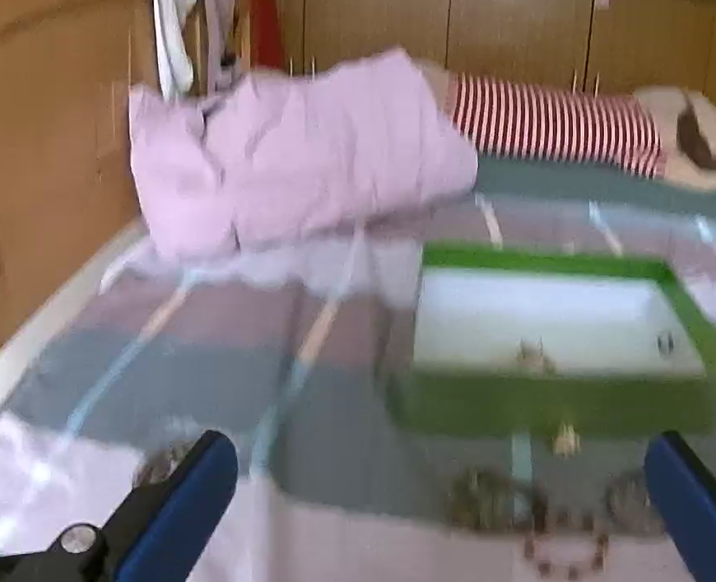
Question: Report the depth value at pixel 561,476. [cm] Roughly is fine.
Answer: 34 cm

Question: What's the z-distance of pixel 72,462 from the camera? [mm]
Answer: 359 mm

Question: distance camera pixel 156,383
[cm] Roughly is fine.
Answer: 45 cm

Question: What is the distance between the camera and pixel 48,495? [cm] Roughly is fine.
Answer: 33 cm

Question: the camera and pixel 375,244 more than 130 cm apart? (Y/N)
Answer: N

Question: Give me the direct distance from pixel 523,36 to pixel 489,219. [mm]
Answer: 713 mm

